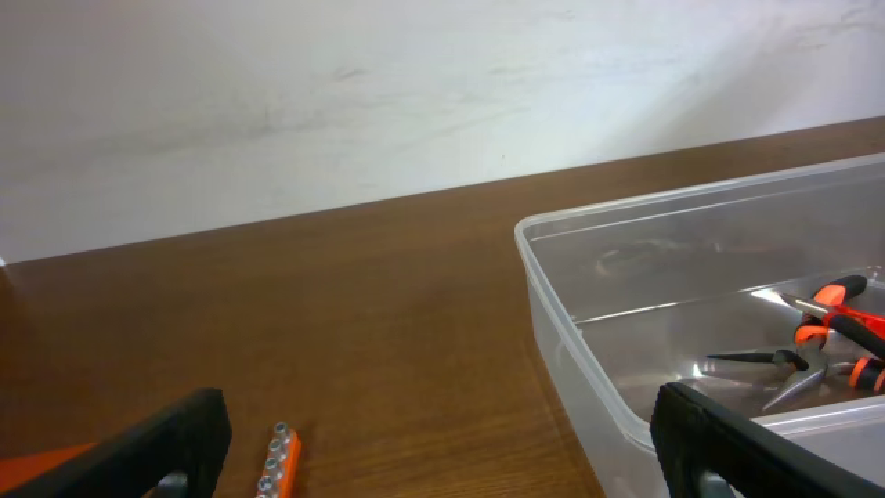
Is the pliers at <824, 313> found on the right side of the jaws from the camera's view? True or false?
True
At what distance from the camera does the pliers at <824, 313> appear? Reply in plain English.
Depth: 29.9 centimetres.
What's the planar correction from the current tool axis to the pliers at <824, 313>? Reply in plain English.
Move 25.7 centimetres right and 9.8 centimetres down.
